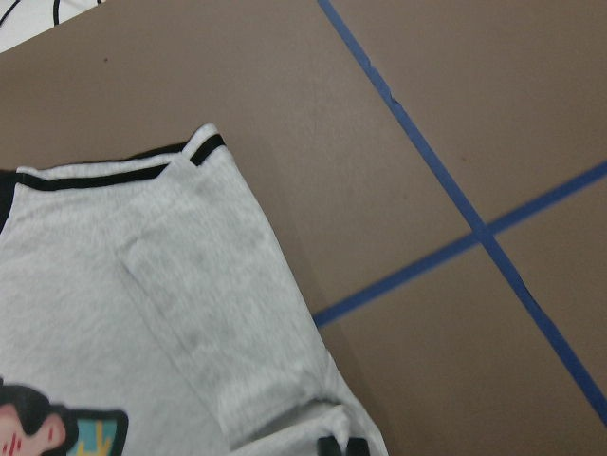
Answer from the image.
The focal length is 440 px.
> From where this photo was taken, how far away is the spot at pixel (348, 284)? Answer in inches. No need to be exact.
13 inches
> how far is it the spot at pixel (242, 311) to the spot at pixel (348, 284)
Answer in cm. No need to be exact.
8 centimeters
